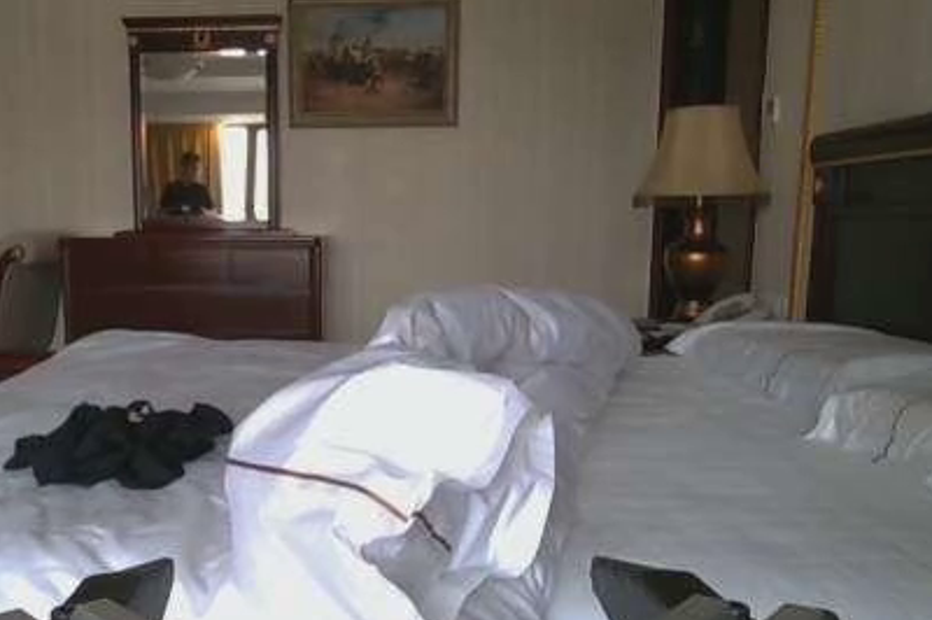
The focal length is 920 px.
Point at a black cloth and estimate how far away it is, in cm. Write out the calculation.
Pixel: (136, 446)
Opposite edges: (17, 445), (213, 445)
Size in the image = 213 - 17 = 196 px
True size: about 26.7 cm
Distance = focal length * true size / size in the image = 920 * 26.7 / 196 = 125.3 cm
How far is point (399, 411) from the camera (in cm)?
73.1
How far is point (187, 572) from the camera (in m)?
0.903
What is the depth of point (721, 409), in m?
1.861
